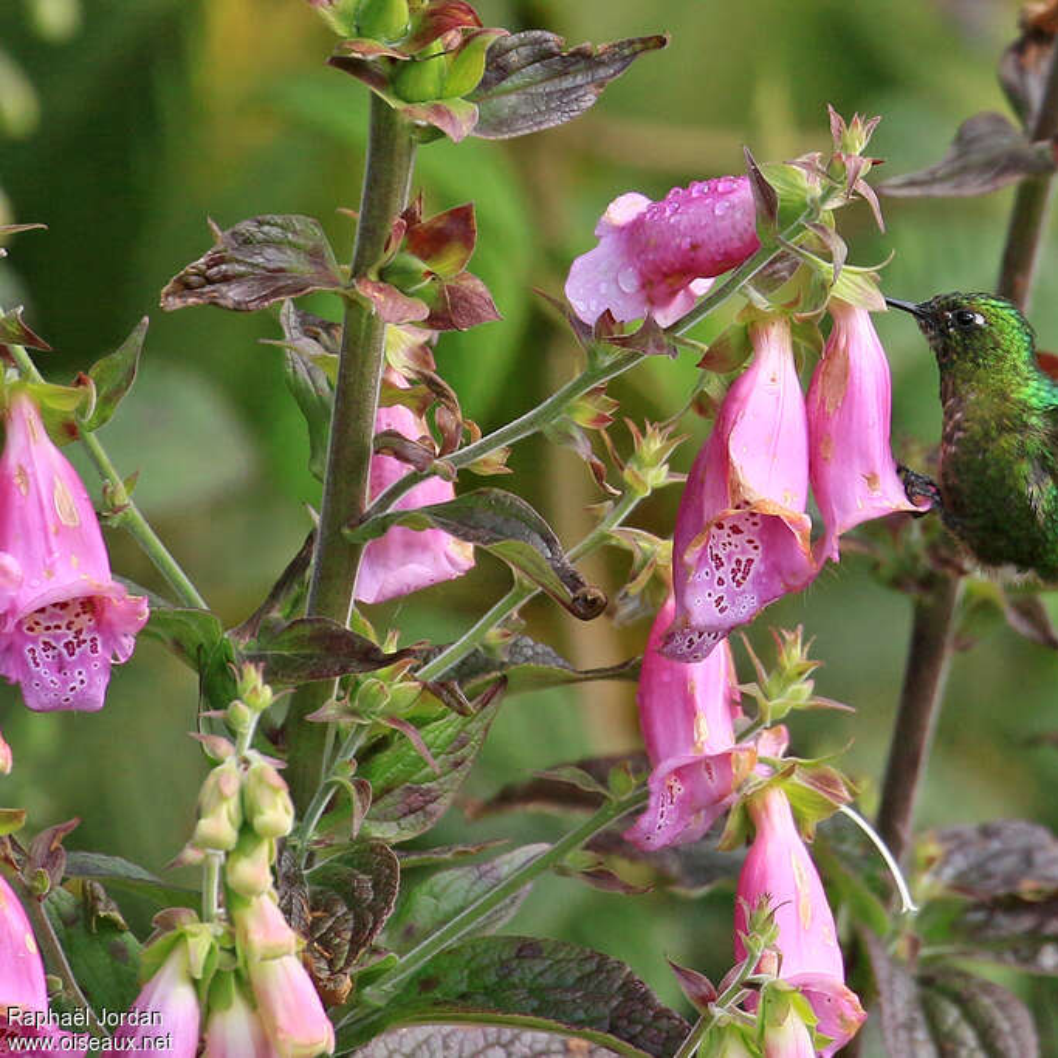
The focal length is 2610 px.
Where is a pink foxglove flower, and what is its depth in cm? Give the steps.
Pixel: (742, 505)
Edges: (702, 660), (784, 321)
Span in the image = √((784 - 702)² + (660 - 321)²) = 349 px
Actual span ≈ 4.5 cm
Distance = focal length × actual span / span in the image = 2610 × 4.5 / 349 = 33.7 cm
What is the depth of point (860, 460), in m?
0.351
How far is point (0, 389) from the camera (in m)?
0.333
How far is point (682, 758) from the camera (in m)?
0.346
